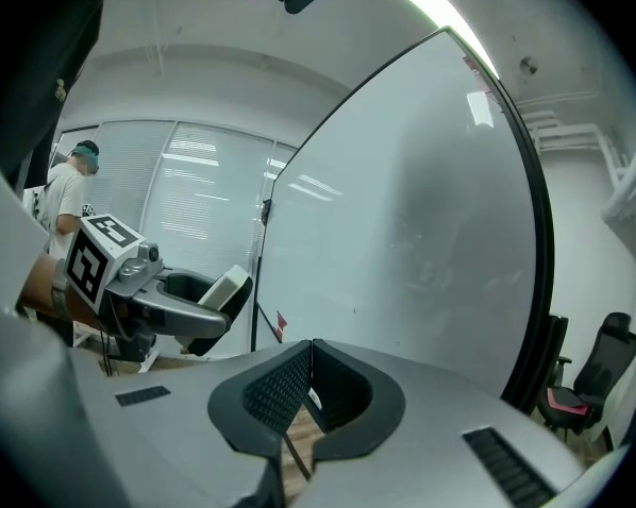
what is distance of the spot at (368,352) to the camera
I need it in centimeters. -> around 8.1 centimeters
quick q: the spot at (210,309) under 6 centimeters from the cam? (yes/no) -> no
camera to the spot at (369,365) distance pls
I need it in centimeters. -> around 6.8 centimeters
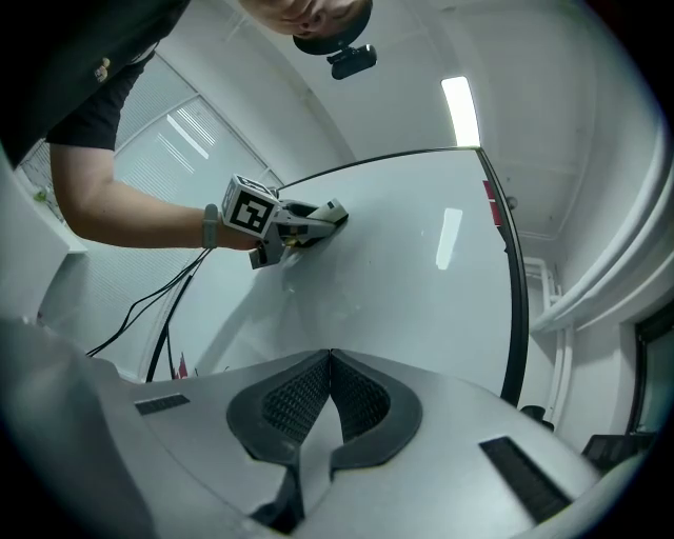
what is distance of the spot at (279,124) to the camera
I need it in centimeters. -> around 117.4 centimeters
quick q: the spot at (244,228) under 40 centimeters from the cam? (yes/no) -> yes
camera to the spot at (393,192) distance pls
I need it in centimeters. -> around 29.4 centimeters
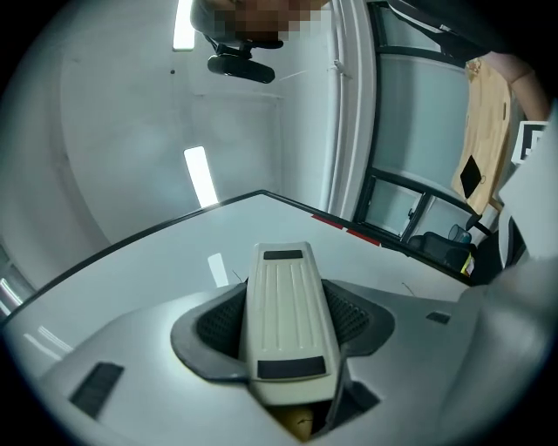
what is distance of the spot at (243,306) to the camera
I need it in centimeters. -> around 7.8 centimeters
quick q: the spot at (225,334) under 14 centimeters from the cam? (yes/no) -> yes
camera to the spot at (259,250) distance pls
I need it in centimeters. -> around 9.9 centimeters
